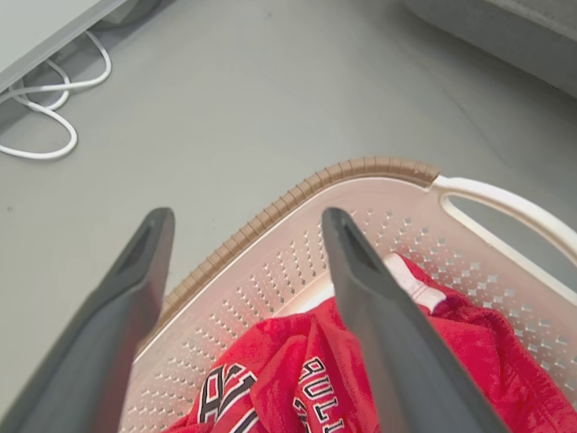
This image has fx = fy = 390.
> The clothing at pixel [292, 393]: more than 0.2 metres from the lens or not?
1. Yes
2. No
1
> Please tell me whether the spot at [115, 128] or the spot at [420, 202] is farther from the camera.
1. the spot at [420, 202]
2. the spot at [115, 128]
2
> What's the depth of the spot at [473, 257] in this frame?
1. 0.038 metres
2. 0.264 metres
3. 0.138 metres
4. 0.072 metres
2
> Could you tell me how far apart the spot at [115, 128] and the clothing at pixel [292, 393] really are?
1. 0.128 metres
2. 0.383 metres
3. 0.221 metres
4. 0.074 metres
2
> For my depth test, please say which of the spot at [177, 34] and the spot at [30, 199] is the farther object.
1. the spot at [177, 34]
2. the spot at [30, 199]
1
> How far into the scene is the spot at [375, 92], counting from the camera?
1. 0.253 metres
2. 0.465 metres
2
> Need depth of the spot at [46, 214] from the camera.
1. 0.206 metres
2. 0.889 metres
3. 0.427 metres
3
